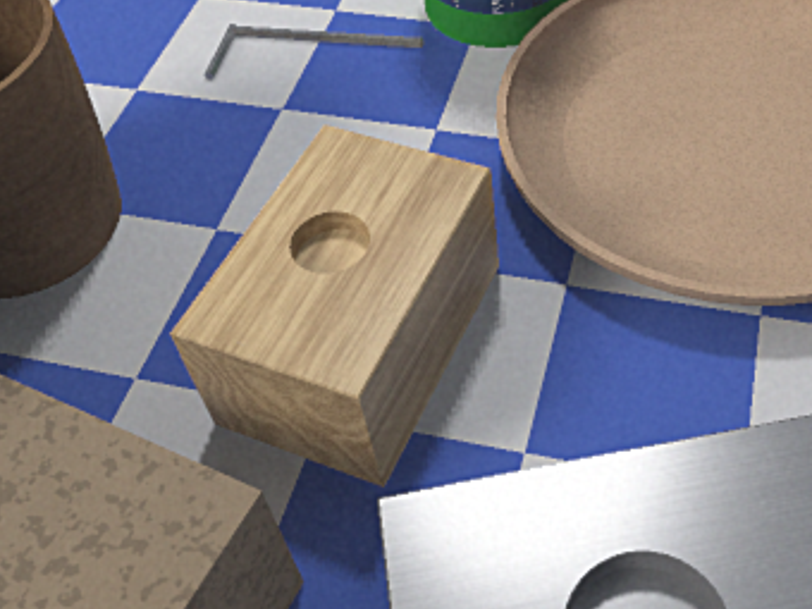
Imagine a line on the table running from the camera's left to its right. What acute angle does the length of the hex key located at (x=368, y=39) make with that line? 12 degrees
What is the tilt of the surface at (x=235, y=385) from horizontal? 90 degrees
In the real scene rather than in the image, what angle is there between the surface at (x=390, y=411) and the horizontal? 90 degrees
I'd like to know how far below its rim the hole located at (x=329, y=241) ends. 0.3 inches
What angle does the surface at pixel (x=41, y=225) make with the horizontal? 85 degrees
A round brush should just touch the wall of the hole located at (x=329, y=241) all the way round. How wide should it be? 0.8 inches
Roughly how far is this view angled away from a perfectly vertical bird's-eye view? 37 degrees
